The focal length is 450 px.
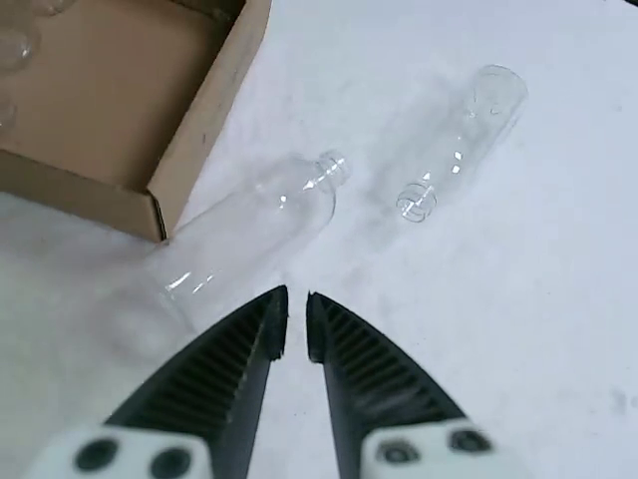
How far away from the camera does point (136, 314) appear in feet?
0.679

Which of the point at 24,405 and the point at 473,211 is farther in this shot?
the point at 473,211

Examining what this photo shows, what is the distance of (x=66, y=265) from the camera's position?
0.208 meters

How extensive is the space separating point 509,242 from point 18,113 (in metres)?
0.282

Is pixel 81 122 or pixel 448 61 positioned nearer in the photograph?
pixel 81 122

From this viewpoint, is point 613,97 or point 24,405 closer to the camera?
point 24,405

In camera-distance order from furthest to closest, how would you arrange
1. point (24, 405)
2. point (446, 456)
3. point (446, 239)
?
point (446, 239) > point (24, 405) > point (446, 456)

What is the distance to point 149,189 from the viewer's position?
17.3 centimetres

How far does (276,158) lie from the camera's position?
25.9 cm

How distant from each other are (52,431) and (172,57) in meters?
0.205

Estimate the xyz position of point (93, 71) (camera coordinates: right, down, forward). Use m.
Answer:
(-0.129, -0.093, 0.249)

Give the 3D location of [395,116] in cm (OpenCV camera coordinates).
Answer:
(4.5, -8.1, 29.4)

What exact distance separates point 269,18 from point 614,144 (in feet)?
0.886

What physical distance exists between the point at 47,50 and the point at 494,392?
305 mm

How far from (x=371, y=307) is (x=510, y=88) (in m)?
0.179

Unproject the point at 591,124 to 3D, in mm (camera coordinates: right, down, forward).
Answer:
(201, -88, 343)

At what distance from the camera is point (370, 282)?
9.54 inches

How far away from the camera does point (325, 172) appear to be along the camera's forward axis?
26.3 cm

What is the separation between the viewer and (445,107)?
309mm

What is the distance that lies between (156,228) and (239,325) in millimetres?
107

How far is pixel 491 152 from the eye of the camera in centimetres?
29.8

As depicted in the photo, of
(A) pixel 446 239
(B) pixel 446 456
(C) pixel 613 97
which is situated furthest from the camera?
(C) pixel 613 97

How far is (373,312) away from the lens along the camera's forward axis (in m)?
0.236
